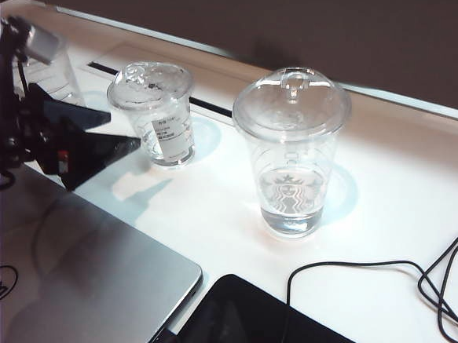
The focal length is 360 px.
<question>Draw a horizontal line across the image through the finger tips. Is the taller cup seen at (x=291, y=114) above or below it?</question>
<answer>above</answer>
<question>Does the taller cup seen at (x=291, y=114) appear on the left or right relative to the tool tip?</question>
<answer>right</answer>
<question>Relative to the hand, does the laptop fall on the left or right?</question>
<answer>left</answer>
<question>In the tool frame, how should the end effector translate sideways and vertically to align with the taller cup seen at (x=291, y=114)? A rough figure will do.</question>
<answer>32 millimetres to the right, 22 millimetres down</answer>
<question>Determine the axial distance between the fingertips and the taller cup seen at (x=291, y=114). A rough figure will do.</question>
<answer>approximately 202 millimetres</answer>
